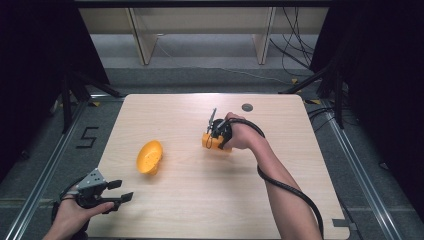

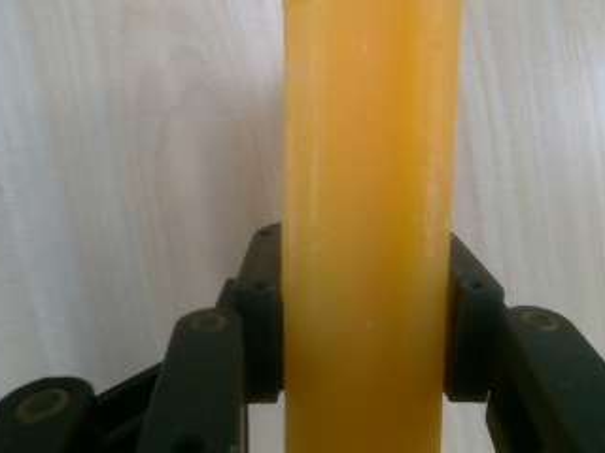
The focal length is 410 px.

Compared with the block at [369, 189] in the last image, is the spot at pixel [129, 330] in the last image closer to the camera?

no

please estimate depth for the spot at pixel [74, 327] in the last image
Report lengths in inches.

about 6.0 inches

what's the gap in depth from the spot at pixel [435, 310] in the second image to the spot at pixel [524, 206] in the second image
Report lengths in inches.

about 4.0 inches

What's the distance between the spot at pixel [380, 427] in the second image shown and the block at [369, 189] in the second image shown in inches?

about 1.7 inches

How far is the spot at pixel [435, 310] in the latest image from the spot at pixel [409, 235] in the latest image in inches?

about 0.6 inches

